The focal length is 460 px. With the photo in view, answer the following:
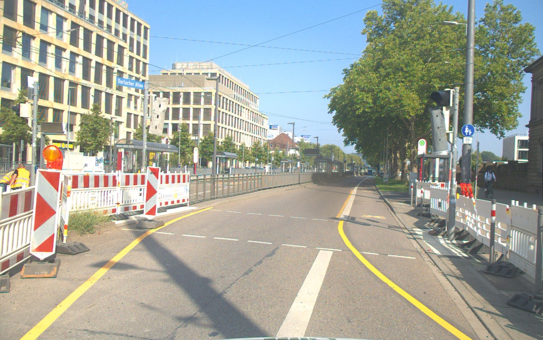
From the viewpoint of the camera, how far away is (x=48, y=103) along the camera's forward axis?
183 ft

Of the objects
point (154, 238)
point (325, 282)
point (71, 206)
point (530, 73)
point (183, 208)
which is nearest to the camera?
point (325, 282)

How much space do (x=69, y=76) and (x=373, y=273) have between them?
6050cm

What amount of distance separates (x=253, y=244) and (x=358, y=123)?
37.9 m

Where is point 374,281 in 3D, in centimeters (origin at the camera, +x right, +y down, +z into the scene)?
(150, 166, 698)

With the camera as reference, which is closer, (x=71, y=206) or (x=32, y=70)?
(x=71, y=206)

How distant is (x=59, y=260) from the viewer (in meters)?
6.02

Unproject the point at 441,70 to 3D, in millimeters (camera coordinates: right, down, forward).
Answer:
(12967, -7224, 35746)

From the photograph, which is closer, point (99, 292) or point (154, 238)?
point (99, 292)

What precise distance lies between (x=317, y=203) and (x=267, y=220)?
8.44m

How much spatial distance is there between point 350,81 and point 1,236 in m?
38.4

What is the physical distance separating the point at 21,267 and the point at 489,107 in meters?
44.1

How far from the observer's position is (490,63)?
127 ft

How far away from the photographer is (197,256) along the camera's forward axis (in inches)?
314

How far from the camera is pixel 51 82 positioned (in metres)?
56.0

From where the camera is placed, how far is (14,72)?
5065cm

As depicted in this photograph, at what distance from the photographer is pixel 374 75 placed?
1546 inches

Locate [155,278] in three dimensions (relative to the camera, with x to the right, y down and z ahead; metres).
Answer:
(-1.72, 1.50, 6.48)

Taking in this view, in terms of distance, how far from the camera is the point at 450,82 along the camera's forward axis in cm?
3738

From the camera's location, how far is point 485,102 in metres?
42.5

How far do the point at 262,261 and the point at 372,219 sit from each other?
9260 millimetres

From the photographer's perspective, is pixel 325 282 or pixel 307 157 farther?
pixel 307 157

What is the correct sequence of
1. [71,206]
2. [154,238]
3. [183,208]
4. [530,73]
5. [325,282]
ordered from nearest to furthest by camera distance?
1. [325,282]
2. [71,206]
3. [154,238]
4. [183,208]
5. [530,73]
